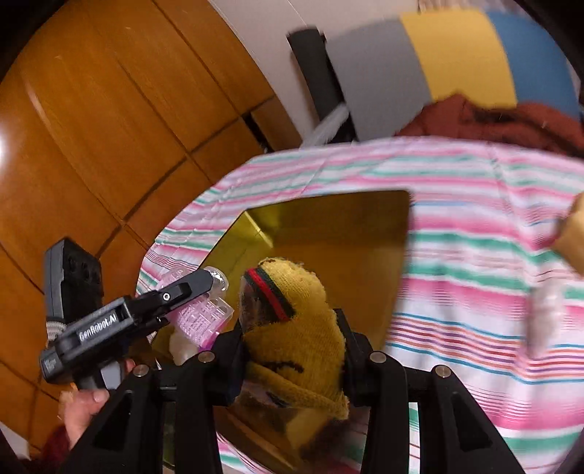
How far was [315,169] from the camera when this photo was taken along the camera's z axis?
451mm

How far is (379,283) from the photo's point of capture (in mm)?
211

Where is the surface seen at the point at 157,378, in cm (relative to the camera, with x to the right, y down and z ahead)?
(-4.9, 4.5, 6.3)

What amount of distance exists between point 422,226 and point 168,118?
94.4 centimetres

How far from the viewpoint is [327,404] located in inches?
2.71

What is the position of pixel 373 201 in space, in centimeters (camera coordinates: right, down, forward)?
(9.6, -6.2, 24.0)

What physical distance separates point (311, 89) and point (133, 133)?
845 mm

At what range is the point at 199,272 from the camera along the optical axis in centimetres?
16.7

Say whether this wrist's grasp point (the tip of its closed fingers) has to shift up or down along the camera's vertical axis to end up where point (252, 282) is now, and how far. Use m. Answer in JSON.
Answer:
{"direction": "up", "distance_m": 0.025}

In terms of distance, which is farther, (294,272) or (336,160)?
(336,160)

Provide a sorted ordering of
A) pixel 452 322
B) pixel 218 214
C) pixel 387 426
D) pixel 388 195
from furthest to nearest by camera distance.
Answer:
pixel 218 214
pixel 388 195
pixel 452 322
pixel 387 426

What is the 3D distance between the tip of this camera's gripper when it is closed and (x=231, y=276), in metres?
0.239

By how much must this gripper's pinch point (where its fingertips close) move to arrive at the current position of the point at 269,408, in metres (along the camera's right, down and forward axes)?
(-0.021, 0.107, 0.046)

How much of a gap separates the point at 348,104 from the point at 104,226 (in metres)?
1.060

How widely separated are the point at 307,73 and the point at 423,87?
1.871 feet

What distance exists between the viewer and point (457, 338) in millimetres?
131

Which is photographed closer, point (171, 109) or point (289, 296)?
point (289, 296)

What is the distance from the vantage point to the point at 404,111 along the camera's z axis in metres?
0.663

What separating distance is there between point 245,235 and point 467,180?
357 mm

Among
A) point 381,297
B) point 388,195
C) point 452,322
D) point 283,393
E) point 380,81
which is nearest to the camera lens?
point 283,393

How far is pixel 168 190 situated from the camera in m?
0.747

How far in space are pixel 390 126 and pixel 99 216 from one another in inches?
44.88

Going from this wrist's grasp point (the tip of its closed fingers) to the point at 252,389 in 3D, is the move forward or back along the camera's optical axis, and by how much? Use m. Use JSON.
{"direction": "back", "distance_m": 0.049}

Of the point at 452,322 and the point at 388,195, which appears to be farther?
the point at 388,195

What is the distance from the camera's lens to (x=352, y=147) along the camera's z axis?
17.35 inches

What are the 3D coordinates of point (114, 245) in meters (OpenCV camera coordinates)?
(-0.602, -0.035, 0.595)

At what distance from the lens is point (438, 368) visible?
0.062 metres
